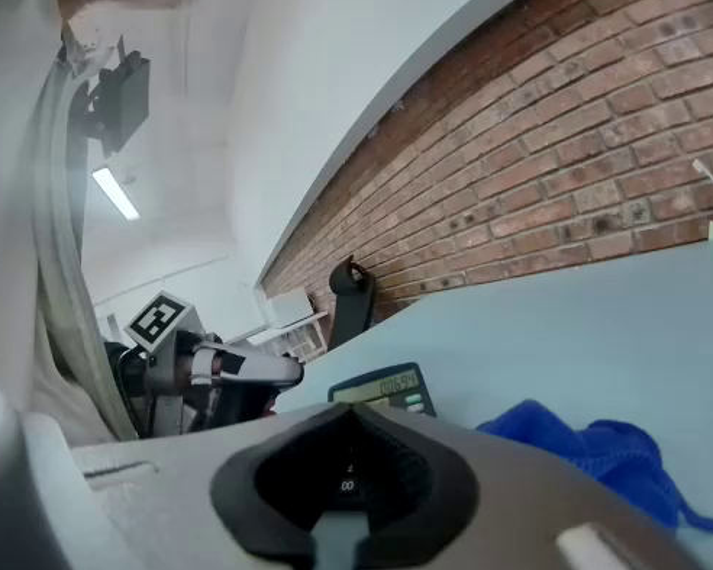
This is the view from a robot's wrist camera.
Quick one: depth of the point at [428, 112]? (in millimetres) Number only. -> 594
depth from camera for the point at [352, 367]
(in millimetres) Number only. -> 450
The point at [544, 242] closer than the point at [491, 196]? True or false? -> true
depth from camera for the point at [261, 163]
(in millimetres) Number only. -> 1470
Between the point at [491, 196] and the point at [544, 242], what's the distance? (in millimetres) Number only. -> 191
